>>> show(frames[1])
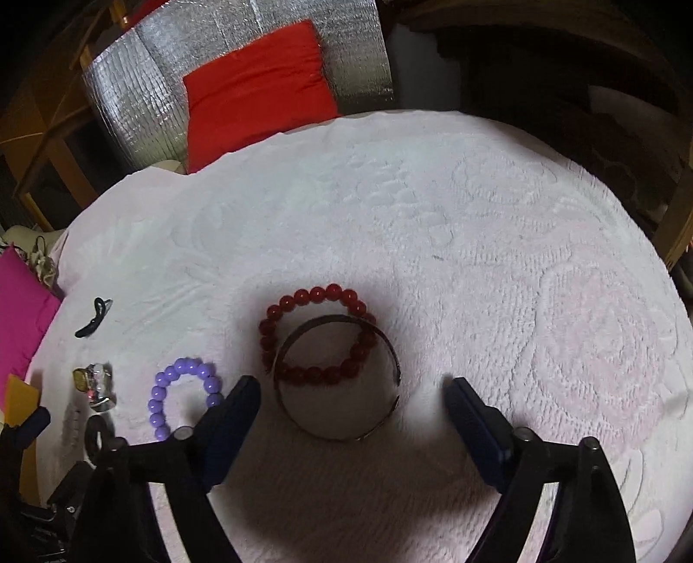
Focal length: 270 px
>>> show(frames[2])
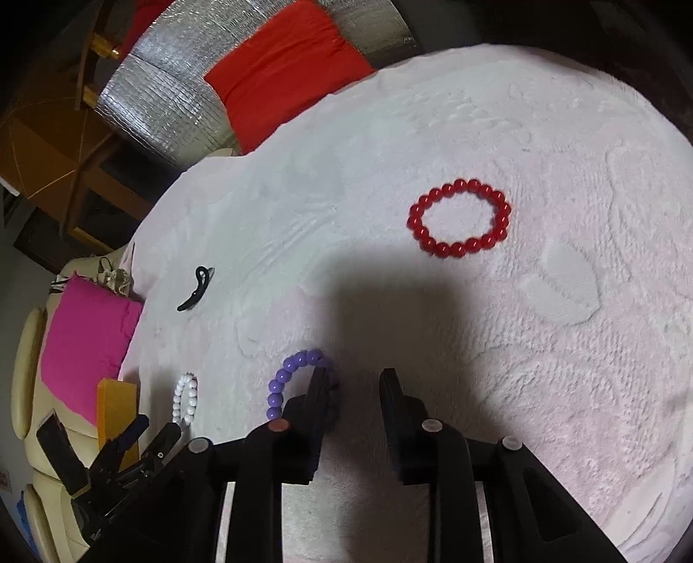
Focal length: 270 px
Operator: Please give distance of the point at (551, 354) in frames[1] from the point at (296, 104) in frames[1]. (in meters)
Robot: 0.663
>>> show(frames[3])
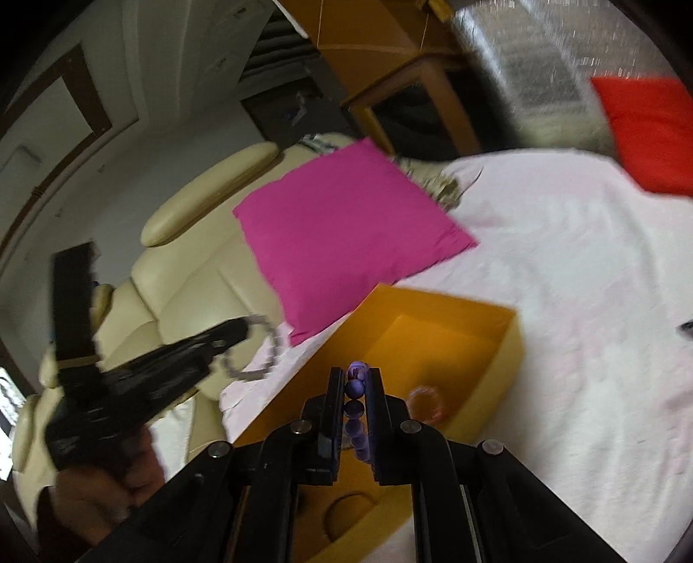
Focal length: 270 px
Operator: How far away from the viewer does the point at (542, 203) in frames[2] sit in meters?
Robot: 0.122
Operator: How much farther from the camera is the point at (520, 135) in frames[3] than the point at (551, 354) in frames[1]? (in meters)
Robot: 0.552
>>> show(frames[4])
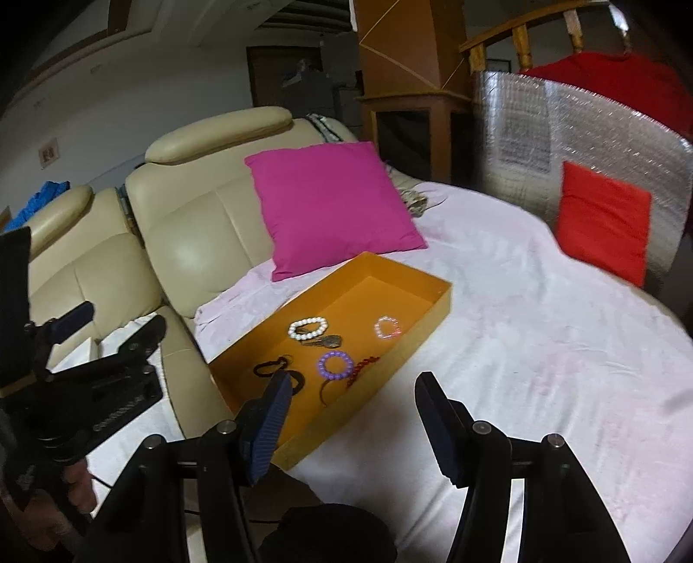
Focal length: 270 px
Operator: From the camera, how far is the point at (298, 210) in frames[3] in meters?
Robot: 0.492
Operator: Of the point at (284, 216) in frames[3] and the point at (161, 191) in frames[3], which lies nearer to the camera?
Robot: point at (284, 216) in frames[3]
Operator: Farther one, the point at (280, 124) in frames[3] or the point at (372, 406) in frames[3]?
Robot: point at (280, 124) in frames[3]
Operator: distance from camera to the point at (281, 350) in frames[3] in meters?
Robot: 0.505
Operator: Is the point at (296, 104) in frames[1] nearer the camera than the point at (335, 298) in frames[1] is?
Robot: no
